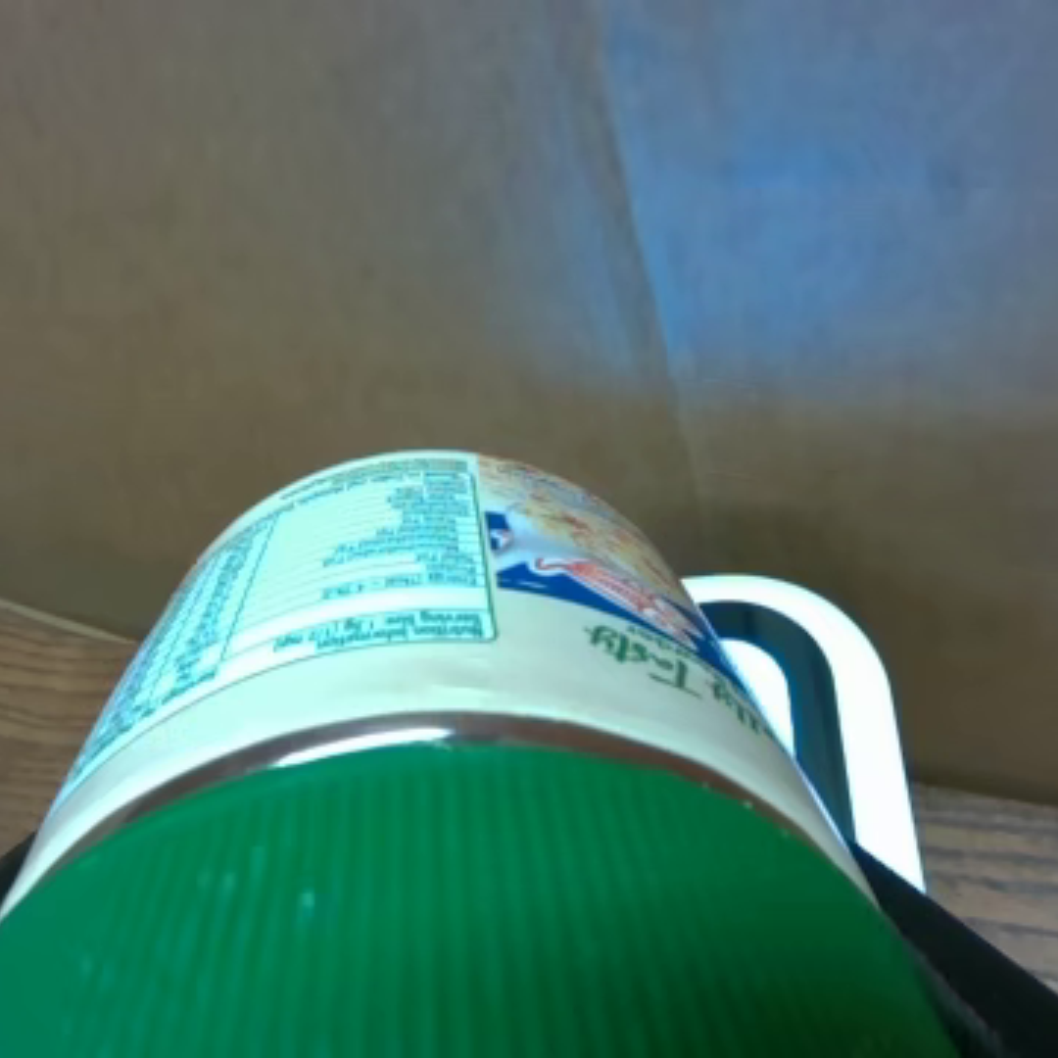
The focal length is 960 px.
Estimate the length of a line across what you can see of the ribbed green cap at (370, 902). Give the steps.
Actual size: about 5.7 cm
Edges: (24, 902), (868, 902)
Size in the image = 868 - 24 = 844 px
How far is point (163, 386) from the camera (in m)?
0.257
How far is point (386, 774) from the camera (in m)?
0.060
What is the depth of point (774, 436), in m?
0.177
